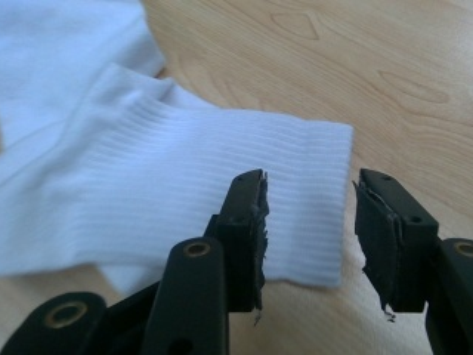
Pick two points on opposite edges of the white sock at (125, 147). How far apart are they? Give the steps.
Real span ≈ 15.6 cm
Edges: (3, 147), (351, 147)
Span in pixels = 351 - 3 = 348 px
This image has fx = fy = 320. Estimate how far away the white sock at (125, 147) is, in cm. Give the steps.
Distance from the camera = focal length * real span / span in pixels = 320 * 15.6 / 348 = 14.3 cm
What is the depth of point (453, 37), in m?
0.169
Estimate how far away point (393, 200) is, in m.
0.080
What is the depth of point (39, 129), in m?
0.145
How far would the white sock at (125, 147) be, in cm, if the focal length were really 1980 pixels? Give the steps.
Distance from the camera = focal length * real span / span in pixels = 1980 * 15.6 / 348 = 88.8 cm
